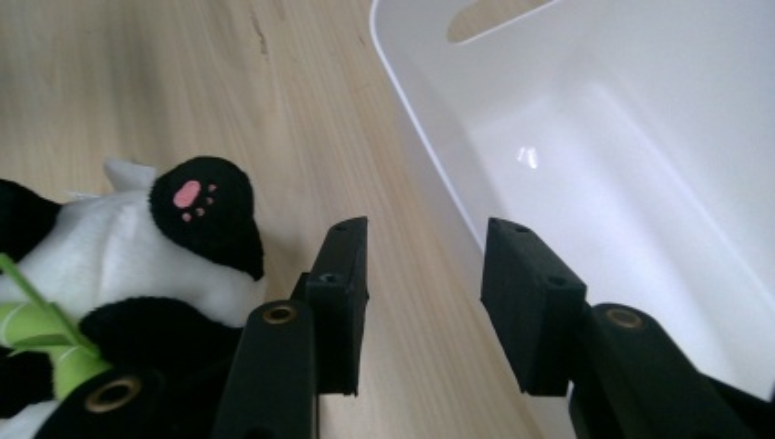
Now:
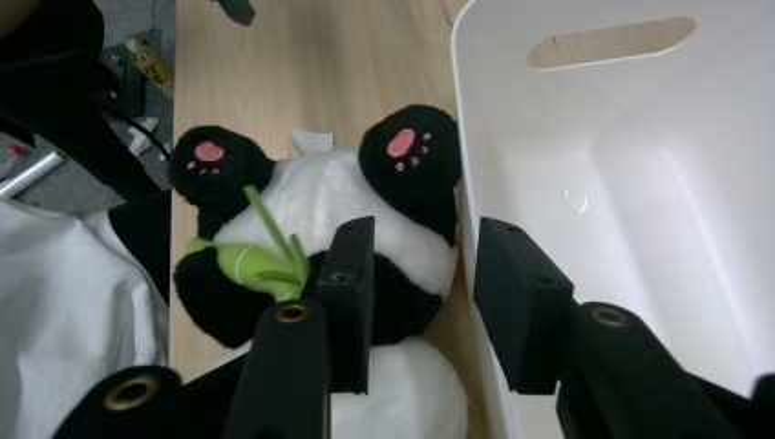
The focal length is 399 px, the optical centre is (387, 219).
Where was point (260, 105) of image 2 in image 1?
[73, 146]
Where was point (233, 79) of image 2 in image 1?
[43, 121]
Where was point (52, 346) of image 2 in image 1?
out of view
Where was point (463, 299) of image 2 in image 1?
hidden
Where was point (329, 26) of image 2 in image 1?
[142, 53]
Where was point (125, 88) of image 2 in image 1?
hidden
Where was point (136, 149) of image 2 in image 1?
hidden
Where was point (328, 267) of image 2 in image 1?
on the gripper
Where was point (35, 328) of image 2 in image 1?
out of view
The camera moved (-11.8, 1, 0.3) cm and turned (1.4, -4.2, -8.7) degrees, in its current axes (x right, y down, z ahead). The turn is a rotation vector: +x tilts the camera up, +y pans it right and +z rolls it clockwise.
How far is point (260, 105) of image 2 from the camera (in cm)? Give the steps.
Match in image 1: (73, 146)
Lens distortion: small
Corrected for the turn = (73, 146) rotated by (-1.4, 4.2, 8.7) degrees = (132, 118)
Parallax in x = 132 - 260 = -128 px
Pixels from centre = 132 - 387 = -255 px
Depth = (focal length · move right - pixels from centre · move ahead) / parallax = (399 · (-11.8) - (-255) · 0.3) / (-128) = (-4708.2 - (-76.5)) / (-128) = -4631.7 / (-128) = 36.2 cm
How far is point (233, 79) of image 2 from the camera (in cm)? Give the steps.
Match in image 1: (43, 121)
Lens distortion: small
Corrected for the turn = (43, 121) rotated by (-1.4, 4.2, 8.7) degrees = (109, 91)
Parallax in x = 109 - 233 = -124 px
Pixels from centre = 109 - 387 = -278 px
Depth = (focal length · move right - pixels from centre · move ahead) / parallax = (399 · (-11.8) - (-278) · 0.3) / (-124) = (-4708.2 - (-83.4)) / (-124) = -4624.8 / (-124) = 37.3 cm
